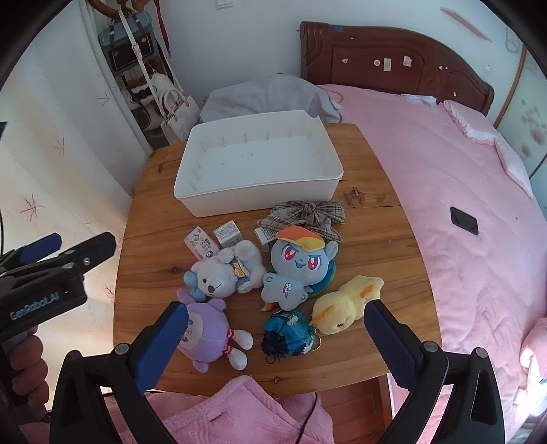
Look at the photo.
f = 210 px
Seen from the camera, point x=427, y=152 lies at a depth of 62.7 cm.
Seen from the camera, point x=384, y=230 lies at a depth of 37.8 cm.
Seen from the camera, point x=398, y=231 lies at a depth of 37.3 cm.
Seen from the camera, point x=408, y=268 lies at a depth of 33.7 cm.
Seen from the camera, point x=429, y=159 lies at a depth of 61.1 cm.
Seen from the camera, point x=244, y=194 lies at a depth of 33.6 cm.
